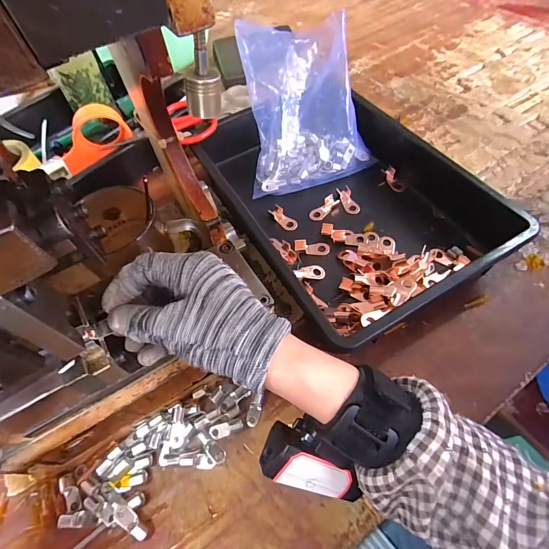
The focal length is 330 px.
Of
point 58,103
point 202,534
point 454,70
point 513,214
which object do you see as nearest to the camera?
point 202,534

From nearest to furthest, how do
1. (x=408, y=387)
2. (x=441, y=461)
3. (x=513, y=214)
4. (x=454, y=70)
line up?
(x=441, y=461) < (x=408, y=387) < (x=513, y=214) < (x=454, y=70)

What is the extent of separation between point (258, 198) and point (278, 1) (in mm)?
710

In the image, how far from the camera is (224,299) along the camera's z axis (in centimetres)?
19.9

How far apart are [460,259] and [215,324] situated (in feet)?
1.010

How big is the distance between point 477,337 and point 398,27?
702mm

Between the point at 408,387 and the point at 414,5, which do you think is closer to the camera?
the point at 408,387

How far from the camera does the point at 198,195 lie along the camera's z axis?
1.059 feet

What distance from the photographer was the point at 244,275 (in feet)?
0.992

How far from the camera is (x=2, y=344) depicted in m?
0.162

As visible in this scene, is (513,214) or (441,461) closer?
(441,461)

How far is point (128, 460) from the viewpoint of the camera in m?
0.298

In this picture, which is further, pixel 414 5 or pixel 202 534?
pixel 414 5

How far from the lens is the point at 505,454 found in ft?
0.652

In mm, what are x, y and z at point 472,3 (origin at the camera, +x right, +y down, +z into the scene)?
(450, -618, 761)

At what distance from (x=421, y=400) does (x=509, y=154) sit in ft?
1.467

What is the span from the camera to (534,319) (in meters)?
0.345

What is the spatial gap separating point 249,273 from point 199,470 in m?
0.180

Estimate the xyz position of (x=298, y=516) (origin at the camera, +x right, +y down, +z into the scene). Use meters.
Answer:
(0.019, 0.198, 0.273)

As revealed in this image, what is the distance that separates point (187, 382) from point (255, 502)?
0.389ft

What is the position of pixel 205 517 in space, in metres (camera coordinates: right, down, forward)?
(-0.057, 0.203, 0.278)

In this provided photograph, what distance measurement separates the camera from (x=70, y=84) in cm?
51.2

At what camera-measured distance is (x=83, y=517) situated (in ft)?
0.928
